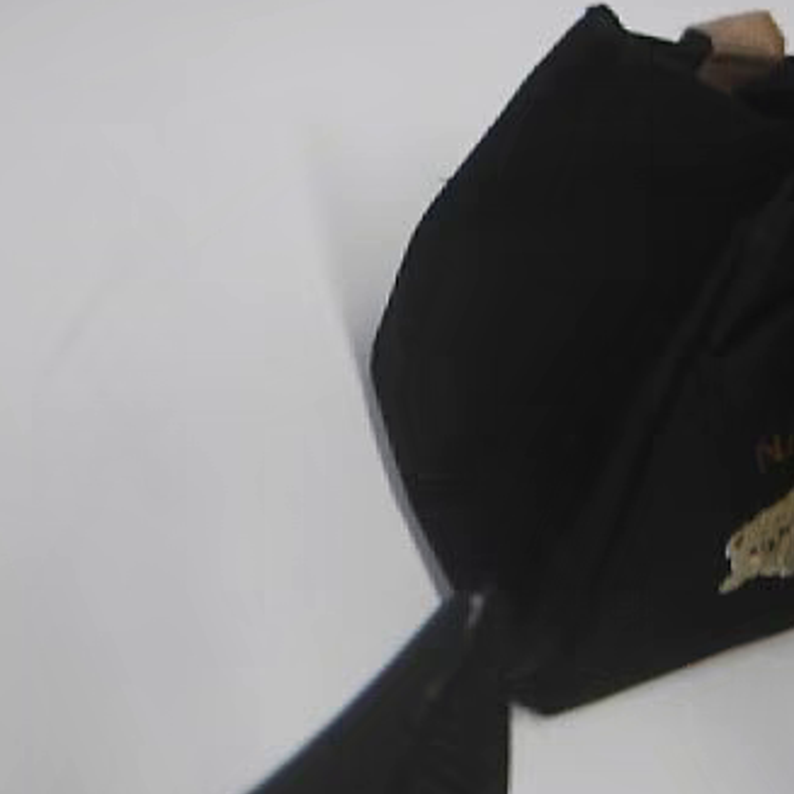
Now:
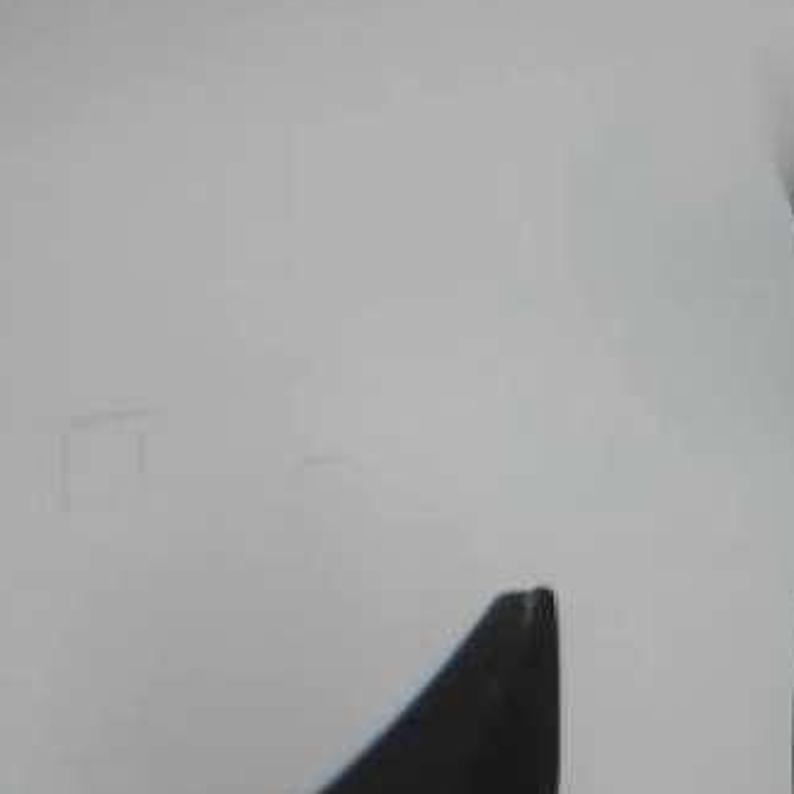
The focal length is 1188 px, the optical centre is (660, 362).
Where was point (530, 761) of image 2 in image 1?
on the gripper
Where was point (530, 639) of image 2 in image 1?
on the gripper
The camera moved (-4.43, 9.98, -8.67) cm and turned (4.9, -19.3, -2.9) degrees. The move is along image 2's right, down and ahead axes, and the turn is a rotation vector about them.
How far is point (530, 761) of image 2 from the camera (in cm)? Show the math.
Match in image 1: it moves with the camera, so can't triangulate
Depth: about 10.0 cm
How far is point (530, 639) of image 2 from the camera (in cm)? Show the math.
Match in image 1: it moves with the camera, so can't triangulate
Depth: about 10.4 cm
